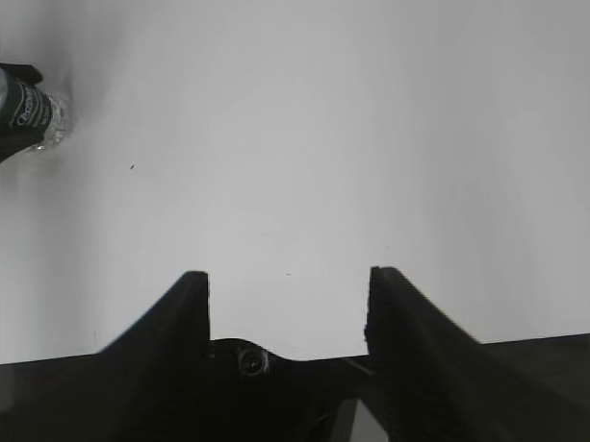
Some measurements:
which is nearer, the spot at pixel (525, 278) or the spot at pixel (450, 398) the spot at pixel (450, 398)
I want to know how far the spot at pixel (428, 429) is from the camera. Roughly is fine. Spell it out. eight centimetres
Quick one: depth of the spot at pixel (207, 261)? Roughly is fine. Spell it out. forty-two centimetres
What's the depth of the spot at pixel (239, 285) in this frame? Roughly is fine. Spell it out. forty-one centimetres
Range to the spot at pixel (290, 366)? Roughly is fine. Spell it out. forty centimetres
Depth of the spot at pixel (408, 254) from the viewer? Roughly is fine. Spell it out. thirty-eight centimetres
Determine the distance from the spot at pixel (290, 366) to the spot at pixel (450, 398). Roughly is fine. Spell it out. thirty-four centimetres
